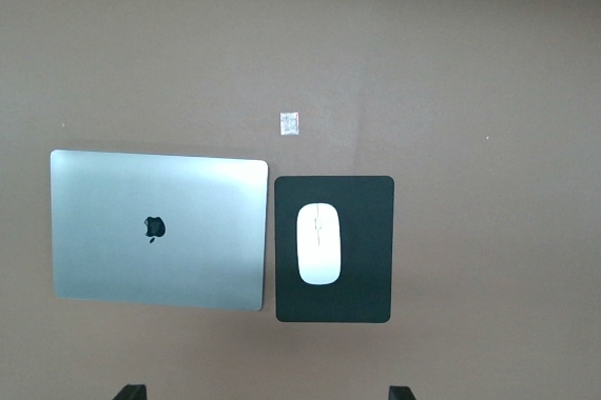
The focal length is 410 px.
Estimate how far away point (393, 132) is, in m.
0.545
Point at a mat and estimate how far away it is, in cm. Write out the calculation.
Location: (365, 291)
Opposite edges: (334, 176), (334, 322)
Size in the image = 322 − 176 = 146 px
True size ≈ 20.7 cm
Distance = focal length × true size ÷ size in the image = 410 × 20.7 ÷ 146 = 58.1 cm
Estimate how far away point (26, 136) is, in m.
0.568
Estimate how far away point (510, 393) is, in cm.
58.9
